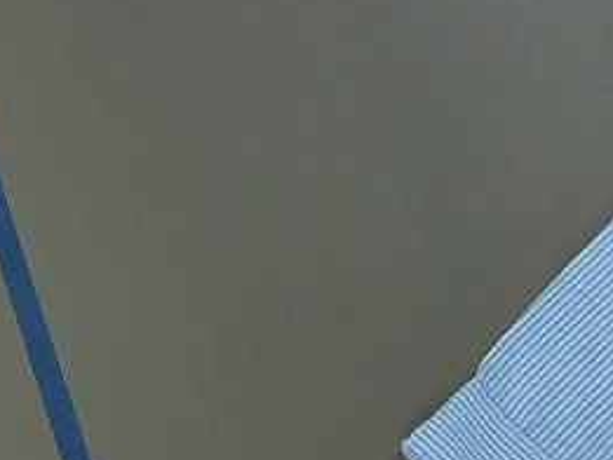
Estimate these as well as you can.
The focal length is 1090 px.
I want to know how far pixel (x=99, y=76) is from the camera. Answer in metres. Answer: 0.43 m.
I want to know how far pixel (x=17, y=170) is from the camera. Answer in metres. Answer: 0.41 m.
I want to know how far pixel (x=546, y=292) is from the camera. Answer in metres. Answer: 0.41 m.
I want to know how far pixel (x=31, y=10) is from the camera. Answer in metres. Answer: 0.43 m.
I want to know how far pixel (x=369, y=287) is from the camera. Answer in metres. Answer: 0.41 m.
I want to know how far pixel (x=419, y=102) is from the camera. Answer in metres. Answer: 0.43 m.
